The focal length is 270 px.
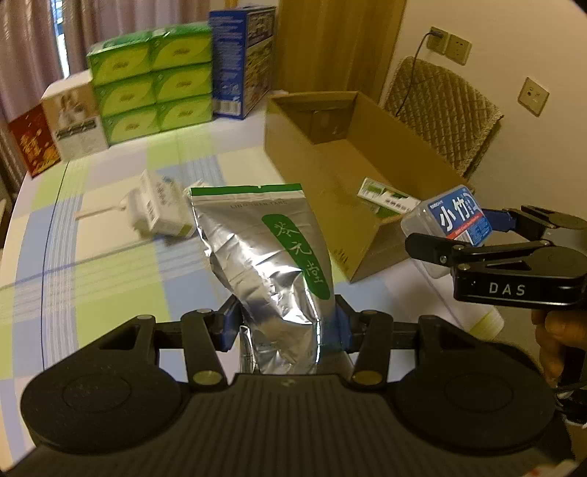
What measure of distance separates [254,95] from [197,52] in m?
0.219

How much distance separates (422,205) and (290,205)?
9.7cm

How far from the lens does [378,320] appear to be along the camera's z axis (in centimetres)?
9.4

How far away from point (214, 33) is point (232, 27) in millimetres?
46

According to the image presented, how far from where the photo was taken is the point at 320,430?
0.044m

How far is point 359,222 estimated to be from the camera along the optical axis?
0.309m

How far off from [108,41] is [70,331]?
21.37 inches

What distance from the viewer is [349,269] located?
1.203 ft

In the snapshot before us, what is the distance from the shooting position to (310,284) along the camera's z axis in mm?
127

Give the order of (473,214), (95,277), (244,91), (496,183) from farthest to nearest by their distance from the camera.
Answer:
(496,183) → (244,91) → (95,277) → (473,214)

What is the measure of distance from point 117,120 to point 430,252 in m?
0.636

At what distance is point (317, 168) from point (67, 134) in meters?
0.556

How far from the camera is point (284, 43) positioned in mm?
656

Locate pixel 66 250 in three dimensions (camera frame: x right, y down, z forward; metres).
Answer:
(-0.374, 0.027, 0.349)

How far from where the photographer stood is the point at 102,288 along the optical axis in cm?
32.4

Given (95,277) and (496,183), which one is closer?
(95,277)

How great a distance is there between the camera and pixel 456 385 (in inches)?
1.96

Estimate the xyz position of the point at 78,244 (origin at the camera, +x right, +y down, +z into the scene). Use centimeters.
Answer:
(-35.3, 1.8, 36.1)

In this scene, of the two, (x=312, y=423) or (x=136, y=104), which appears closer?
(x=312, y=423)

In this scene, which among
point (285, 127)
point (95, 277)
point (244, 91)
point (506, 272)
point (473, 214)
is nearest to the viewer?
point (506, 272)

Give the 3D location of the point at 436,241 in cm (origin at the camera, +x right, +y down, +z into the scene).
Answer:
(9.8, 0.5, 16.4)

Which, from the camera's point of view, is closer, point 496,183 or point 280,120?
point 280,120

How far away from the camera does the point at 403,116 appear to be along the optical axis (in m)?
0.860
